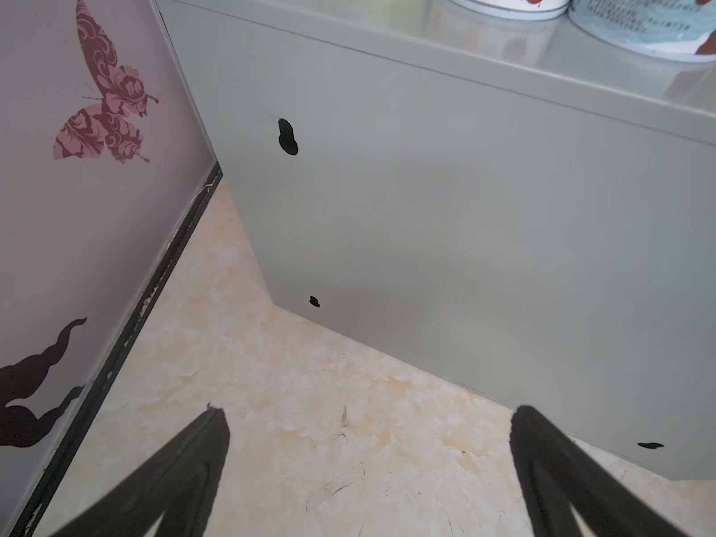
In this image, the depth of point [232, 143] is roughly 22 cm.
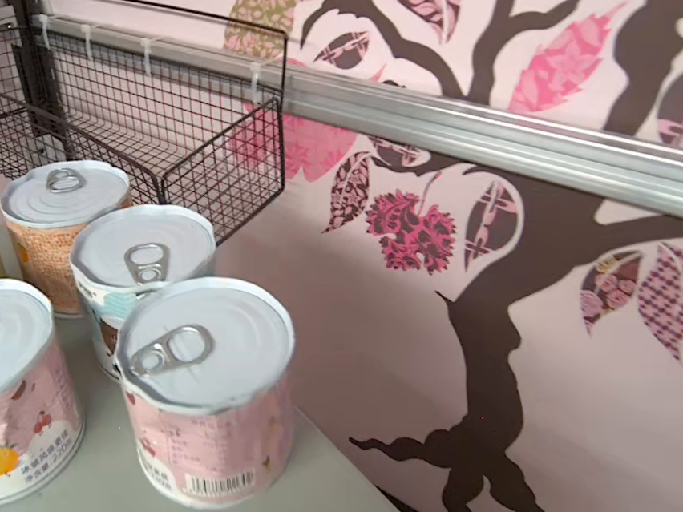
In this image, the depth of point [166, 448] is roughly 20 cm.
